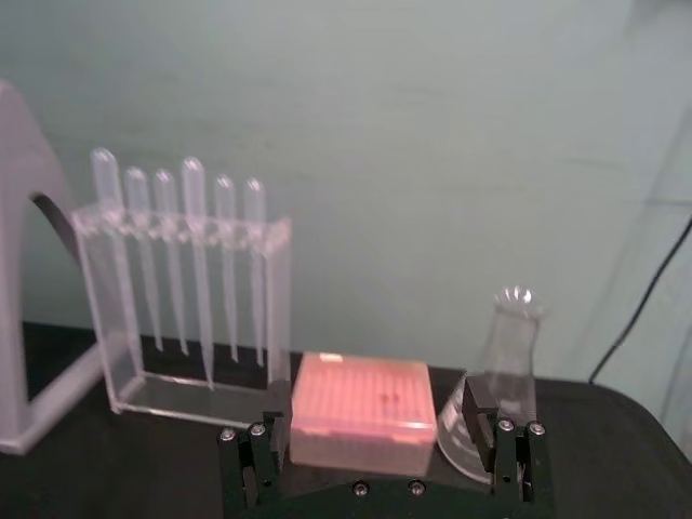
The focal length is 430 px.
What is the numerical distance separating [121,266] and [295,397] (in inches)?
6.99

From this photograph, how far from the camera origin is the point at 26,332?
0.484 metres

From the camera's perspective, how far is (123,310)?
1.186 ft

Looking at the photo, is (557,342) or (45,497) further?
(557,342)

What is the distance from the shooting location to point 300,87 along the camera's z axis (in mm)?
651

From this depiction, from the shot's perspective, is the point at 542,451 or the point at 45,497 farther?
the point at 45,497

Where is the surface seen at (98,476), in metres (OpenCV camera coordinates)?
(-0.191, 0.167, 0.326)

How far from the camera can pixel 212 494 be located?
0.320 metres

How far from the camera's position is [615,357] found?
0.813 m

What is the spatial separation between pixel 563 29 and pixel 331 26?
0.328m

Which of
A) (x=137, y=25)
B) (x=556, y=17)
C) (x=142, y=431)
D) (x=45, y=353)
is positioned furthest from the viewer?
(x=137, y=25)

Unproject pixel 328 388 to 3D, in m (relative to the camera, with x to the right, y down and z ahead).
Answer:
(-0.014, 0.109, 0.361)

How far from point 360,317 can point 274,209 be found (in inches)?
10.30

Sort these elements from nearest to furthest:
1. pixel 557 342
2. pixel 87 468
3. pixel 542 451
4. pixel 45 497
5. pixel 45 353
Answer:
pixel 542 451
pixel 45 497
pixel 87 468
pixel 45 353
pixel 557 342

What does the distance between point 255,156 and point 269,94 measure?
10.0 cm

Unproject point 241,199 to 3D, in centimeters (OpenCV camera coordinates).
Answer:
(-17.7, -10.4, 72.9)

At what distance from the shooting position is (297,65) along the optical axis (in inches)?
25.12

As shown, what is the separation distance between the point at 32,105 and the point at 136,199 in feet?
1.828

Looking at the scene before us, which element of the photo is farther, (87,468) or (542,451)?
(87,468)

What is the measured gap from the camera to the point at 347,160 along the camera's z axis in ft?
2.264

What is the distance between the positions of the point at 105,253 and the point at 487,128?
0.555m

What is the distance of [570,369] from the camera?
2.726ft

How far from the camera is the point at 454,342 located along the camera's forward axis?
818 mm
